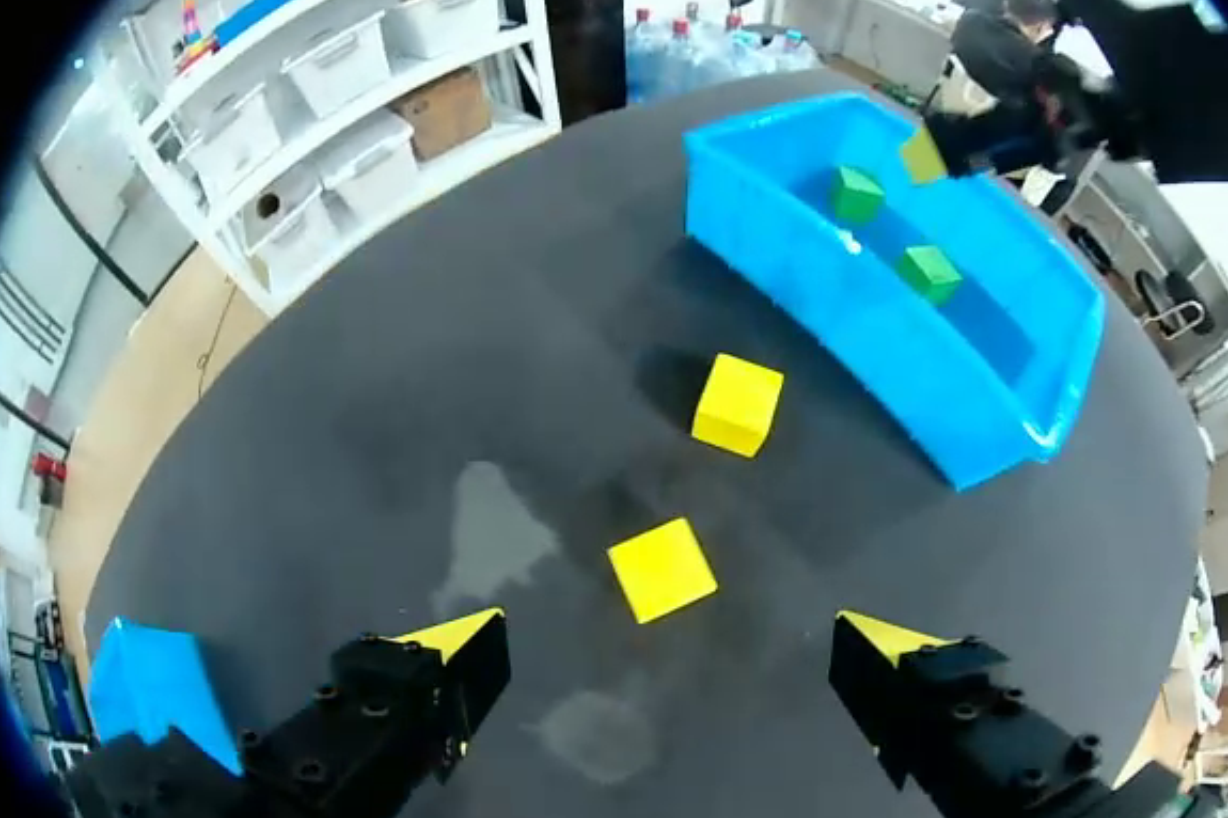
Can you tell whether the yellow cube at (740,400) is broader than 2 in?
no
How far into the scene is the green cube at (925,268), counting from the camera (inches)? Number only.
8.3
